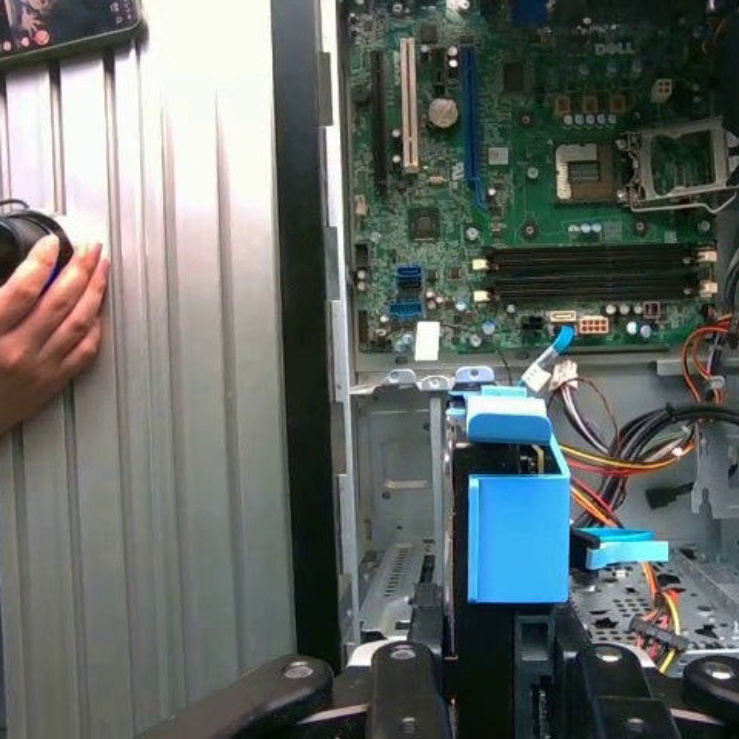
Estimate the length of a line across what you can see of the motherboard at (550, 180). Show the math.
True size: about 24.9 cm
Edges: (351, 180), (728, 180)
Size in the image = 728 - 351 = 377 px
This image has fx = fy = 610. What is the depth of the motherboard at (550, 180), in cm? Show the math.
Depth = focal length * true size / size in the image = 610 * 24.9 / 377 = 40.3 cm
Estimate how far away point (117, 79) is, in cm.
43.4
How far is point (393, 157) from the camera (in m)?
0.405
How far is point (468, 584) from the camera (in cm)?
11.8
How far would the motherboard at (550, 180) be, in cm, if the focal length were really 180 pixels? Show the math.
Depth = focal length * true size / size in the image = 180 * 24.9 / 377 = 11.9 cm
